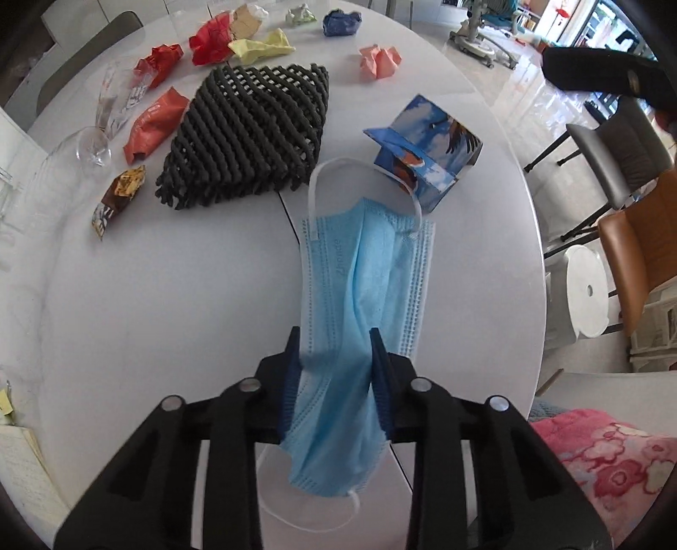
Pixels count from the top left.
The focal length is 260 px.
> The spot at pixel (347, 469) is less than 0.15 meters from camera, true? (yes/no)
Yes.
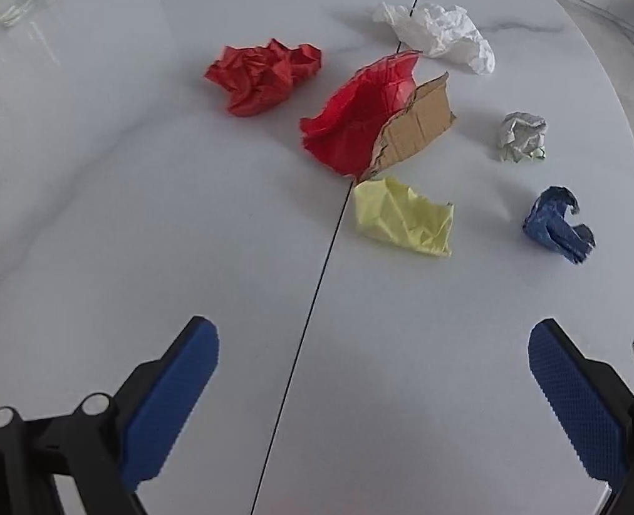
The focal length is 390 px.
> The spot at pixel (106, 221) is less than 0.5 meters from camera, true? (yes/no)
Yes.
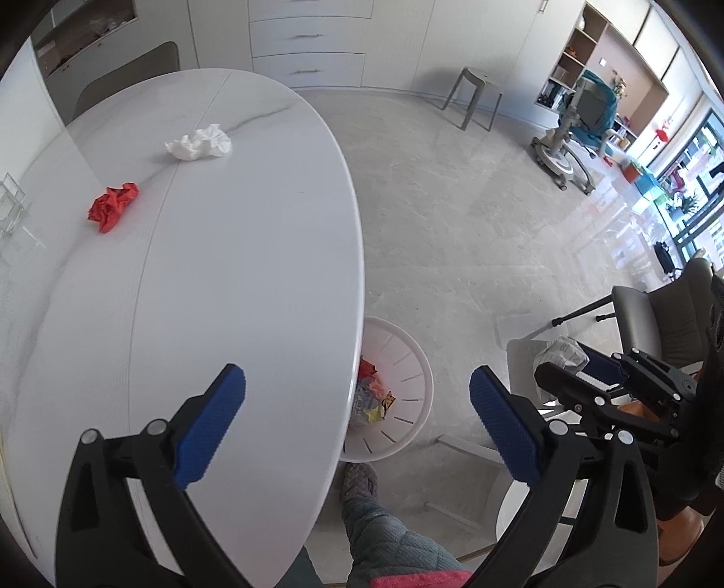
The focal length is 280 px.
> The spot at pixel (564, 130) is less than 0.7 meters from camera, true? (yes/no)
No.
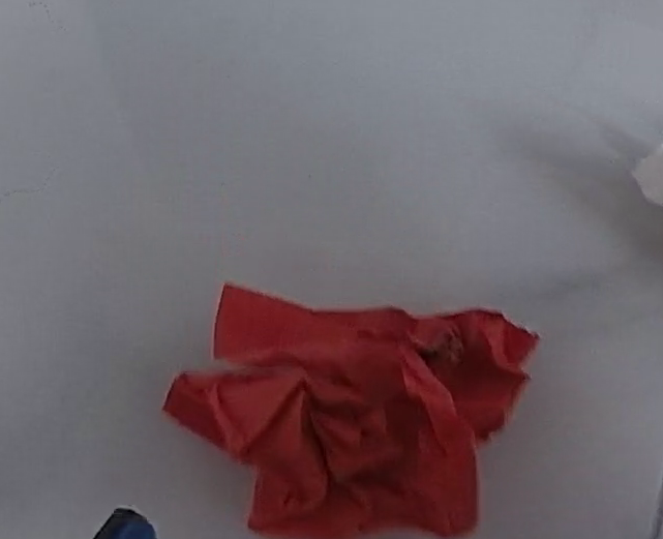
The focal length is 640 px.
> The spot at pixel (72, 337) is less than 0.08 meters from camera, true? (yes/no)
No.
